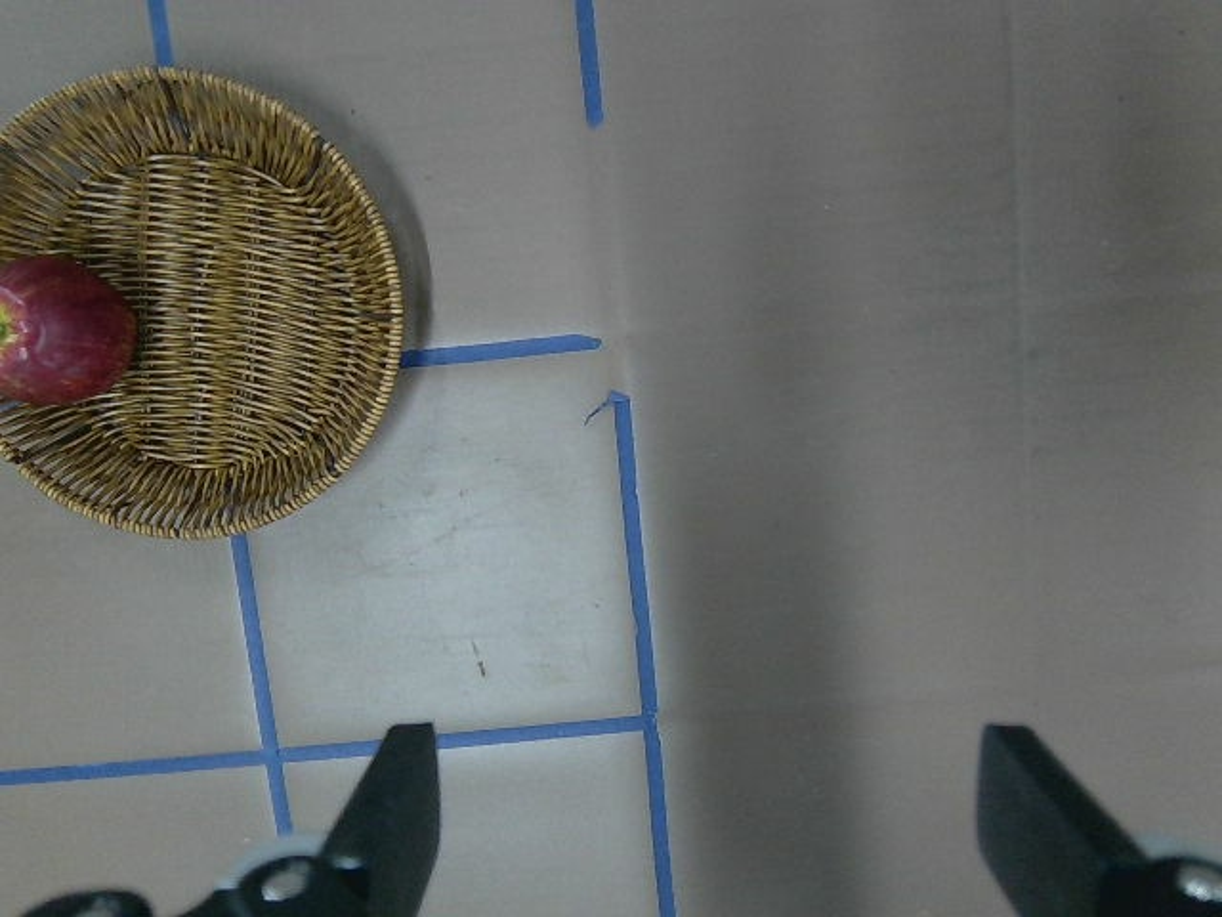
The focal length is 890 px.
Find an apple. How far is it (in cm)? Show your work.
Location: (65, 323)
Opposite edges: (67, 258), (67, 402)
Size in the image = 402 − 258 = 144 px
Physical size ≈ 7.4 cm
Distance from the camera = focal length × physical size / size in the image = 890 × 7.4 / 144 = 45.7 cm
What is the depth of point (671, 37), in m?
0.490
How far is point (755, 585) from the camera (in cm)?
54.3
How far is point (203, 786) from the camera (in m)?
0.560
